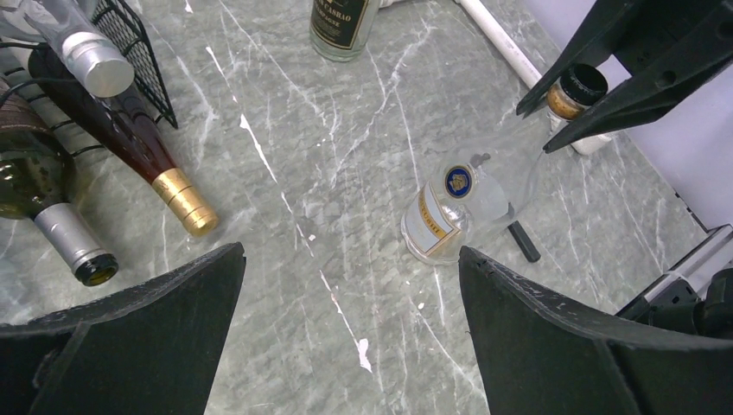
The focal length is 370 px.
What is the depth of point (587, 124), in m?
0.240
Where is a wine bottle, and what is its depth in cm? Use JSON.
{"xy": [36, 163], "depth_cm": 30.1}
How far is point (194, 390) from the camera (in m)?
0.109
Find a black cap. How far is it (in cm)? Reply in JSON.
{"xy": [583, 84], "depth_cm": 23.4}
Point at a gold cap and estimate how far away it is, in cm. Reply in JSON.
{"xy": [194, 212], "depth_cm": 33.7}
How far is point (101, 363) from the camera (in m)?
0.070
